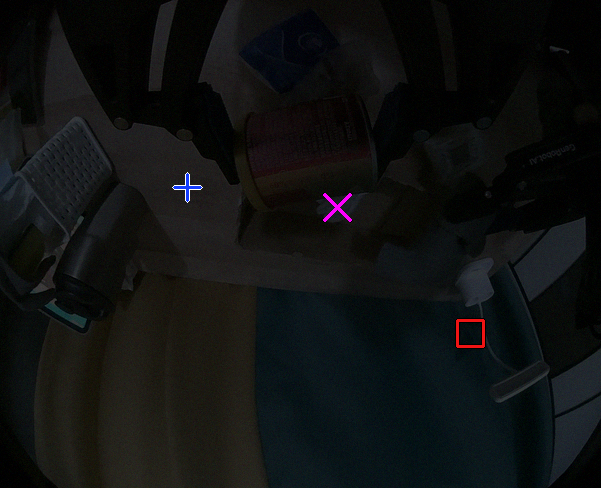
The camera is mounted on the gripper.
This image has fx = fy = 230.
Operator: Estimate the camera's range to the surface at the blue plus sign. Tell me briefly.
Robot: About 0.254 m from the camera.
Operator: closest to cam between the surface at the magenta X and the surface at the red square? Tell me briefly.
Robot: The surface at the magenta X is nearer.
